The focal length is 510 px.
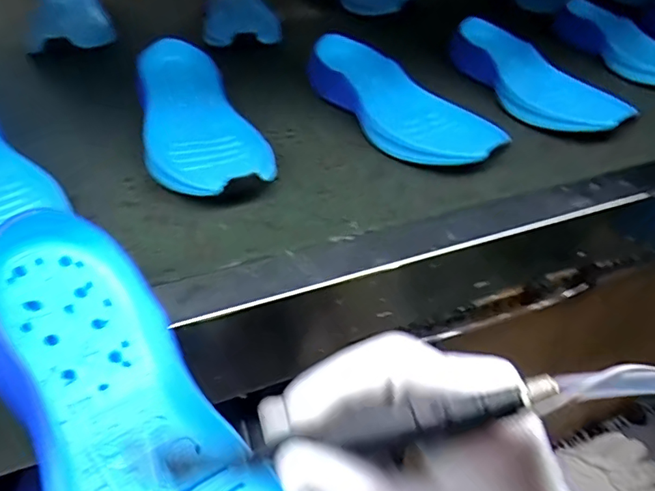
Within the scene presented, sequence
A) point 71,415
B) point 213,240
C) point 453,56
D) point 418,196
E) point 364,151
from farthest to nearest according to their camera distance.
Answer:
point 453,56, point 364,151, point 418,196, point 213,240, point 71,415

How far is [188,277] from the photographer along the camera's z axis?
0.350m

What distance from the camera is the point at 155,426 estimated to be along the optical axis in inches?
9.92

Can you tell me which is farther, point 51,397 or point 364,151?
point 364,151

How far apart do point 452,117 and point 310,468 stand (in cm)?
40.2

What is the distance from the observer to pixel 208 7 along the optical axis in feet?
2.224

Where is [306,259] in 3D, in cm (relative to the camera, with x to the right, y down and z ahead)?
(-1.5, 1.0, 36.4)

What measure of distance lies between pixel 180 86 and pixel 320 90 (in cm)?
14.9

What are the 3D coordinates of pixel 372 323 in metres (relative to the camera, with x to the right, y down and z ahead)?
(0.034, 0.060, 0.395)

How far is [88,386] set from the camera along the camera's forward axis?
9.68 inches

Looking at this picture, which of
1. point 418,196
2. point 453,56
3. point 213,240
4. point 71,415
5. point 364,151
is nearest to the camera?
point 71,415

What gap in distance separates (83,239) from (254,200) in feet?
0.515

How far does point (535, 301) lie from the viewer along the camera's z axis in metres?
0.476

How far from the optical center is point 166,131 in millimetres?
440

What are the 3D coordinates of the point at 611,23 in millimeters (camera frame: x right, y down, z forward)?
(365, -284, 659)

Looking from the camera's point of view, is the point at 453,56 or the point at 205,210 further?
the point at 453,56

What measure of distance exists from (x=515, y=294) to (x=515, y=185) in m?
0.097

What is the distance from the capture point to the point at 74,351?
25.3cm

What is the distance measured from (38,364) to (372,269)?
0.209 m

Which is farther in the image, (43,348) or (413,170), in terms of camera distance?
(413,170)

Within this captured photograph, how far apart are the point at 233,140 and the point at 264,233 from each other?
10.0 centimetres

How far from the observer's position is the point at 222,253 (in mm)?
371

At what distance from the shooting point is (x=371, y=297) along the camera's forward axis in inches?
14.89
